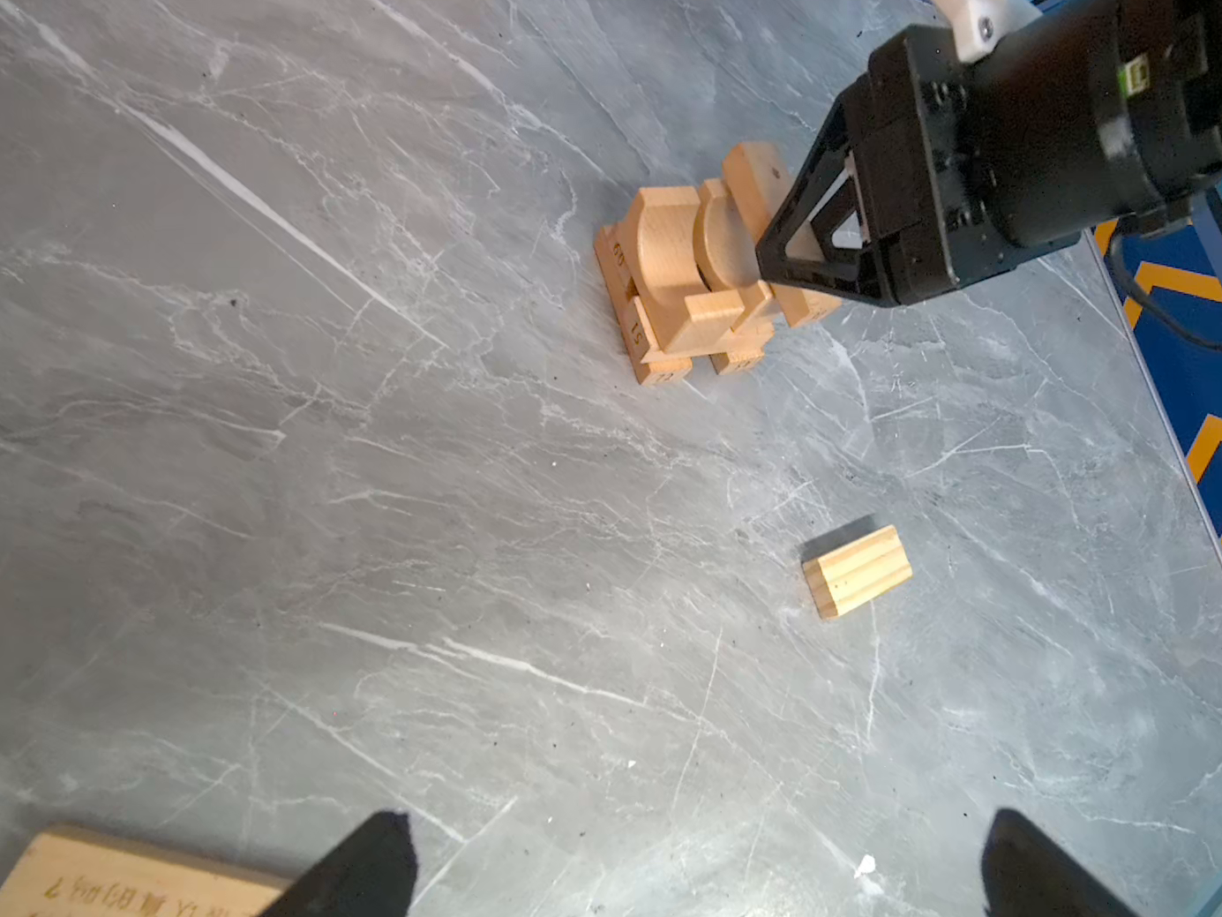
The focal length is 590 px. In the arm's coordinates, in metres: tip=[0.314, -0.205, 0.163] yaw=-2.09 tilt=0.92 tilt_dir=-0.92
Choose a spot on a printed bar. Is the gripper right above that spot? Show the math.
Printed bar: at (121, 903)
Spot straight below the gripper: (506, 789)
Error right in the image ≈ -0.100 m
Error up in the image ≈ -0.022 m
Image right, in the arm's axes = (cos(yaw), sin(yaw)) = (cos(-2.09), sin(-2.09)) = (-0.496, -0.868)
Image up, in the arm's axes = (-sin(yaw), cos(yaw)) = (0.868, -0.496)
Move = error right × image right + error up × image up = -0.100 × (-0.496, -0.868) + (-0.022) × (0.868, -0.496) = (0.031, 0.098) m
Goal = tip + move = (0.314, -0.205) + (0.031, 0.098) = (0.345, -0.107) m
Length of the move = √(0.031² + 0.098²) = 0.103 m
Lined up (within 0.02 m)? 0.103 ≥ 0.02, so no
